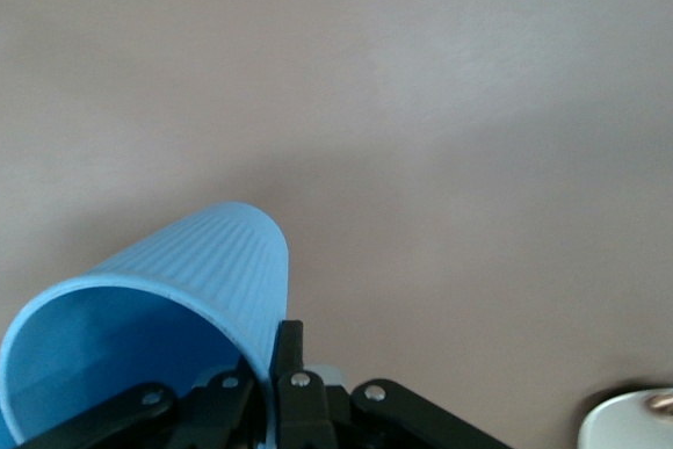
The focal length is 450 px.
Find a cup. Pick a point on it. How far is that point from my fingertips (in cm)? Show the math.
Where the fingertips would meet: at (276, 343), depth ~ 16.4 cm
Cup: at (190, 299), depth ~ 11.6 cm
Ahead = object depth - fingertip depth = 11.6 - 16.4 = -4.8 cm
Right of the fingertips ~ -1.9 cm
Down from the fingertips ~ -2.9 cm
Distance = sqrt(ahead**2 + right**2 + down**2) = sqrt((-4.8)**2 + (-1.9)**2 + (-2.9)**2) = 5.9 cm
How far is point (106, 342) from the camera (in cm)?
16.8
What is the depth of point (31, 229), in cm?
50.2
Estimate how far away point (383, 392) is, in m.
0.108
